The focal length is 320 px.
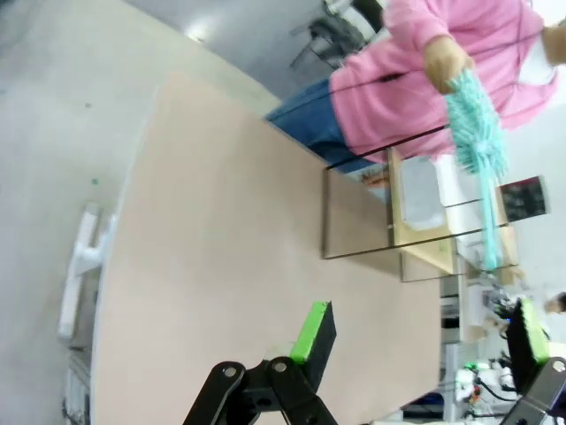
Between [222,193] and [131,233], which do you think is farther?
[222,193]

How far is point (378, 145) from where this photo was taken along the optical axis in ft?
2.678

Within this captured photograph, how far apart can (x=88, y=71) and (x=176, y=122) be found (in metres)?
1.028

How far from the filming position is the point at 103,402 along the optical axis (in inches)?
11.33

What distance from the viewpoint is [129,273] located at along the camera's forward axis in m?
0.378

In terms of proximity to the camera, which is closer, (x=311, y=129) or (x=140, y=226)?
(x=140, y=226)

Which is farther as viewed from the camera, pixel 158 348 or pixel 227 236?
pixel 227 236

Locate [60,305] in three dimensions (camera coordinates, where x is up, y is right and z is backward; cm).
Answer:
(-25.2, -76.1, -85.1)

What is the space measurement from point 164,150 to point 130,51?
4.136ft

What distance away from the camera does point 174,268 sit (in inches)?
17.41

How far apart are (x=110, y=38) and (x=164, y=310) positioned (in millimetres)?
1465

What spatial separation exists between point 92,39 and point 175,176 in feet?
4.065

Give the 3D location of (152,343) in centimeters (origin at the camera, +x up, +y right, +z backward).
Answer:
(-15.3, -18.2, -38.0)

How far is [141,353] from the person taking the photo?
36.2 cm

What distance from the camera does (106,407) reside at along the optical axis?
11.47 inches

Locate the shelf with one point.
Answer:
(433, 252)

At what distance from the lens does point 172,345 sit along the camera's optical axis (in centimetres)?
40.4

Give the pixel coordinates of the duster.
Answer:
[473,133]

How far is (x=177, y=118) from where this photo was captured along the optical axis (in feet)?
1.621
